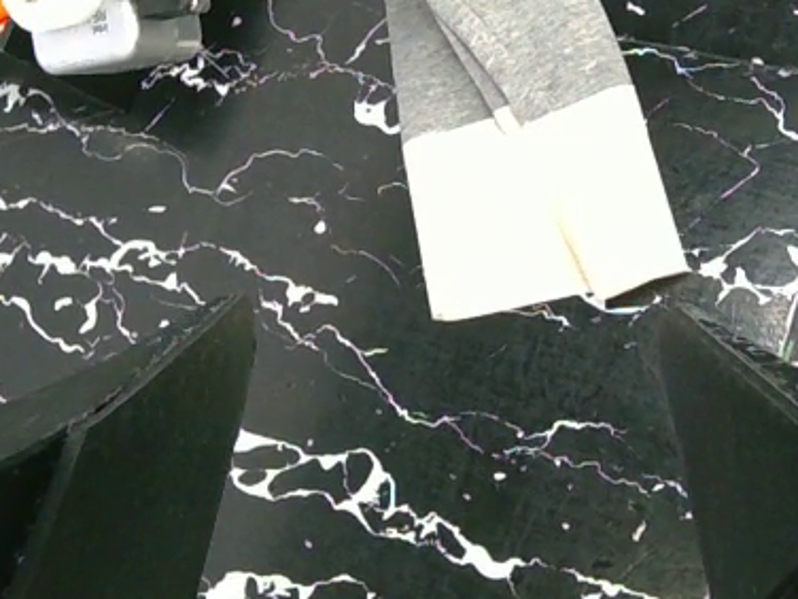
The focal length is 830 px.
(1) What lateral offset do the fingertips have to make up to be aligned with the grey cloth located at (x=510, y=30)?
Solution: right: 0.8 in
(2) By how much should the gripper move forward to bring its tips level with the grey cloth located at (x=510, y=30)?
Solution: 7.6 in
